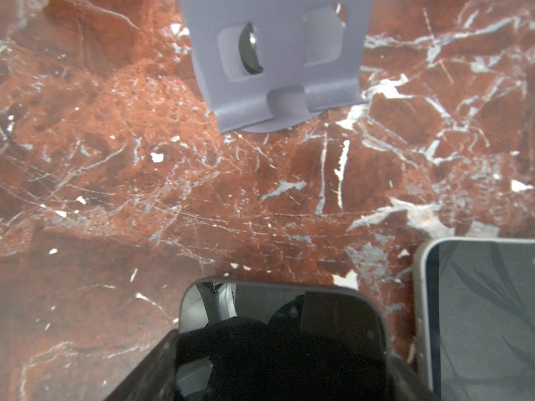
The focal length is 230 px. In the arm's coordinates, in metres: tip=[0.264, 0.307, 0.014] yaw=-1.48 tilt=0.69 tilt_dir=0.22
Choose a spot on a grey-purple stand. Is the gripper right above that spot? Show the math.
Grey-purple stand: at (278, 64)
Where the gripper would land: (266, 336)
Error right in the picture ≈ 0.009 m
Error up in the picture ≈ 0.094 m
Picture right, in the arm's axes = (cos(yaw), sin(yaw)) = (cos(-1.48), sin(-1.48)) = (0.091, -0.996)
Picture up, in the arm's axes = (-sin(yaw), cos(yaw)) = (0.996, 0.091)
Move = error right × picture right + error up × picture up = 0.009 × (0.091, -0.996) + 0.094 × (0.996, 0.091) = (0.094, 0.000) m
Target = tip + move = (0.264, 0.307) + (0.094, 0.000) = (0.358, 0.307) m
Length of the move = √(0.094² + 0.000²) = 0.094 m
Lined up (within 0.02 m)? 0.094 ≥ 0.02, so no
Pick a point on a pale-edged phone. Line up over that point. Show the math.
Pale-edged phone: at (504, 322)
Where the gripper would land: (266, 336)
Error right in the picture ≈ 0.091 m
Error up in the picture ≈ 0.009 m
Picture right, in the arm's axes = (cos(yaw), sin(yaw)) = (cos(-1.48), sin(-1.48)) = (0.091, -0.996)
Picture up, in the arm's axes = (-sin(yaw), cos(yaw)) = (0.996, 0.091)
Move = error right × picture right + error up × picture up = 0.091 × (0.091, -0.996) + 0.009 × (0.996, 0.091) = (0.017, -0.090) m
Target = tip + move = (0.264, 0.307) + (0.017, -0.090) = (0.281, 0.217) m
Length of the move = √(0.017² + (-0.090)²) = 0.092 m
Lined up before moving (within 0.02 m)? 0.092 ≥ 0.02, so no
